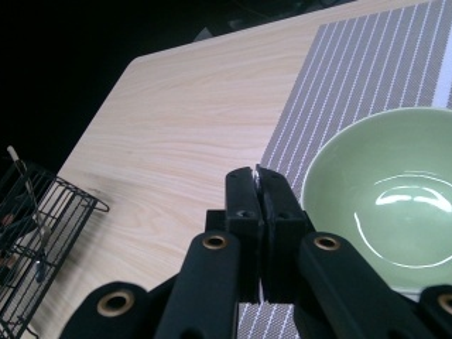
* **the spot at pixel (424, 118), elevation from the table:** 6.4 centimeters
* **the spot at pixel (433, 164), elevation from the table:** 3.1 centimeters
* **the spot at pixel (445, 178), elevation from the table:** 2.4 centimeters
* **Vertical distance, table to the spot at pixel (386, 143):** 4.9 centimeters
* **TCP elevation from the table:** 17.1 centimeters
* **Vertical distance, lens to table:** 25.5 centimeters
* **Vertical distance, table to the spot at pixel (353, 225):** 1.8 centimeters
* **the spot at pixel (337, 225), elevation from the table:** 3.1 centimeters
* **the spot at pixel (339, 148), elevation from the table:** 6.1 centimeters
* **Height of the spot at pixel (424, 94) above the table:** 0.0 centimeters
